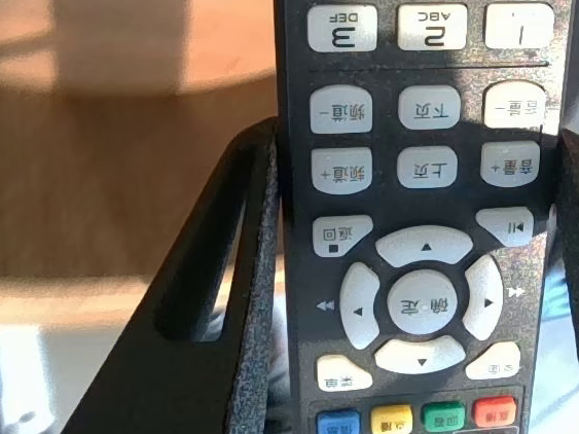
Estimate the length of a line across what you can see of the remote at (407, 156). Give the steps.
Physical size ~ 5.2 cm
Edges: (280, 156), (555, 156)
Size in pixels = 555 - 280 = 275 px
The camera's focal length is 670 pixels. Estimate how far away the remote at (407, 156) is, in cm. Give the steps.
Distance from the camera = focal length * physical size / size in pixels = 670 * 5.2 / 275 = 12.7 cm
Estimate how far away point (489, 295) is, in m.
0.133
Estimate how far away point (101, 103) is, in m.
0.275
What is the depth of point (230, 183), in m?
0.113
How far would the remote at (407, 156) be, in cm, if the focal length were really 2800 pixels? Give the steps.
Distance from the camera = focal length * physical size / size in pixels = 2800 * 5.2 / 275 = 52.9 cm
